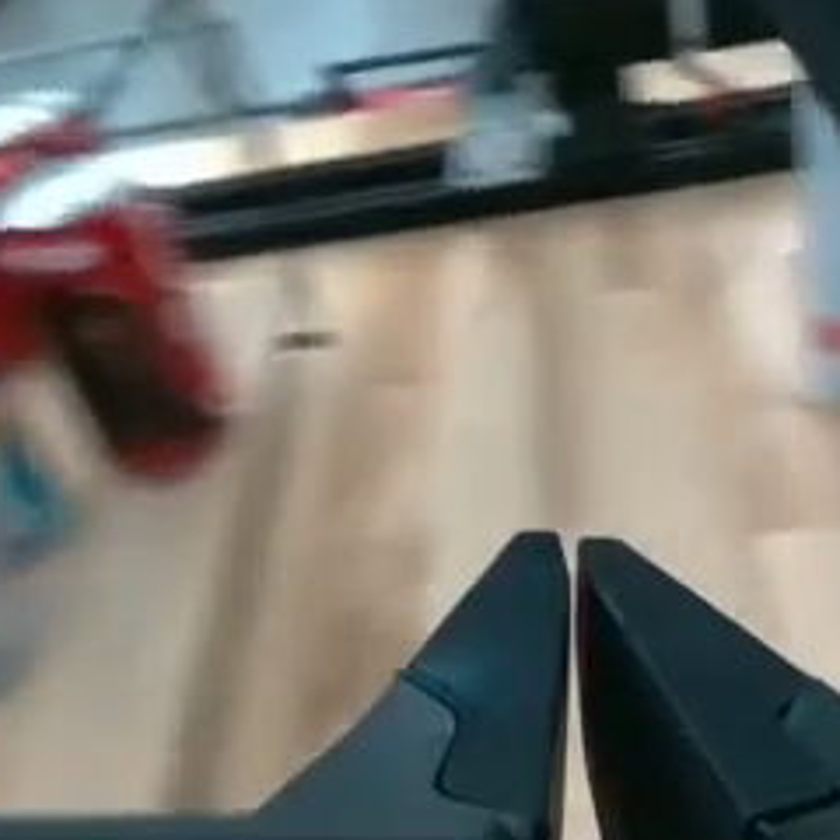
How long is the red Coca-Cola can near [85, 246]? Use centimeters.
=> approx. 12.8 cm
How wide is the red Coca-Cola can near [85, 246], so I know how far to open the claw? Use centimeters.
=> approx. 5.8 cm
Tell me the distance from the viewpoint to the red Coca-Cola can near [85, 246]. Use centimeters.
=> approx. 40.9 cm
